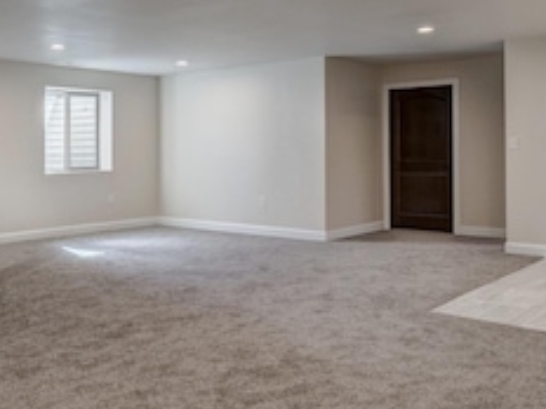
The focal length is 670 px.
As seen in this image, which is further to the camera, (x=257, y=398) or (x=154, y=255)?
(x=154, y=255)

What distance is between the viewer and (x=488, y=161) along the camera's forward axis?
363 inches

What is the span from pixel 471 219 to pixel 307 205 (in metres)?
2.25

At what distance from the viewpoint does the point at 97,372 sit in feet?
11.5

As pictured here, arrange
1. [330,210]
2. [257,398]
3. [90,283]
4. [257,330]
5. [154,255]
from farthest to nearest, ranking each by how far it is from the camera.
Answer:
[330,210] > [154,255] > [90,283] > [257,330] > [257,398]

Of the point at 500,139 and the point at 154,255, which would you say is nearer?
the point at 154,255

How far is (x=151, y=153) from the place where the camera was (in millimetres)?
10169

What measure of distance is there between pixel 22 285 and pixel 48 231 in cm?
319

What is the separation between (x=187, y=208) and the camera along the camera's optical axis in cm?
1003

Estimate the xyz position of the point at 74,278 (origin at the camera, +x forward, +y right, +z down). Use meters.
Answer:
(5.99, -1.84, 0.67)

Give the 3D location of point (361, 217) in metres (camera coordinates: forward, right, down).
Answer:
(9.49, 1.14, 0.15)

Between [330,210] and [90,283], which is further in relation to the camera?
[330,210]

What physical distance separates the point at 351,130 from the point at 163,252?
3.19 m

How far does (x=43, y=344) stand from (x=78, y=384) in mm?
780

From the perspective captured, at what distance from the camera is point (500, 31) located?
6.98 metres

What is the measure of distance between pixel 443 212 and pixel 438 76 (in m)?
1.88

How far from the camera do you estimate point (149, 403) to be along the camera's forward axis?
3113mm

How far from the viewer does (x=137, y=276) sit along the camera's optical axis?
6141 millimetres

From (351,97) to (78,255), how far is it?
419cm

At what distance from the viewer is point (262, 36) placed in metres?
6.95

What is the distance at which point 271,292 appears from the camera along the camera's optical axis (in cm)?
557

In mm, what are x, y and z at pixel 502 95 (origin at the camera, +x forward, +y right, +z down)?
(9011, 2874, -1435)

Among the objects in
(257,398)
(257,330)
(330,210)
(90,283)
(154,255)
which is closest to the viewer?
(257,398)
